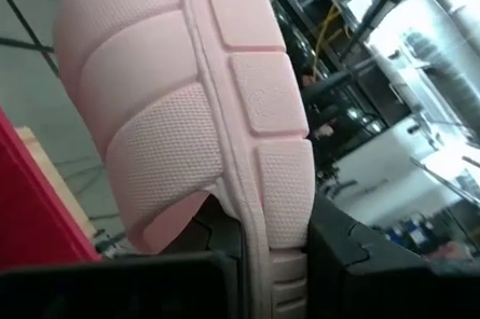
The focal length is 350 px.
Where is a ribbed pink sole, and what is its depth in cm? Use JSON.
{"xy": [209, 82], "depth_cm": 8.7}
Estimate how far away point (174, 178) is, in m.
0.085
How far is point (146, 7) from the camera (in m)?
0.092
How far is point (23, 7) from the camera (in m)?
2.784
